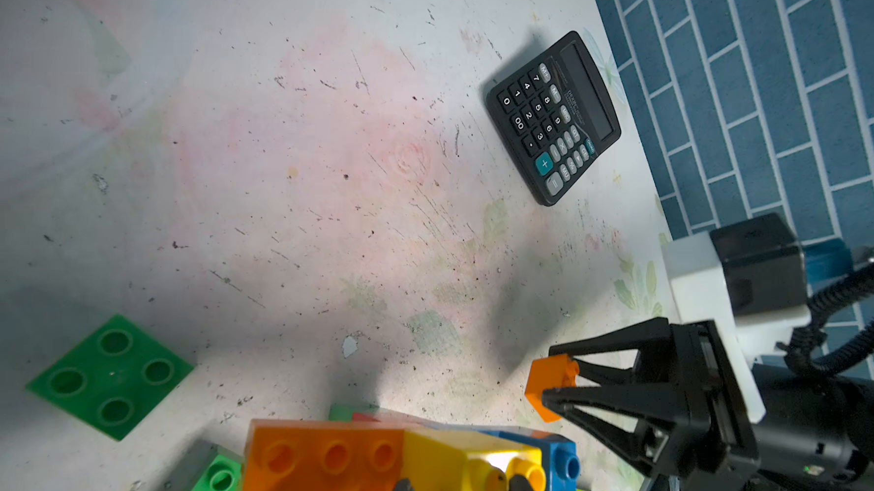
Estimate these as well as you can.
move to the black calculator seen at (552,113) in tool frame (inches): right by 3.7, up by 3.5, forward by 12.5
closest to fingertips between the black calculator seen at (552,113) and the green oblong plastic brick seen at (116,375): green oblong plastic brick
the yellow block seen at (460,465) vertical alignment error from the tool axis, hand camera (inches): up by 0.5
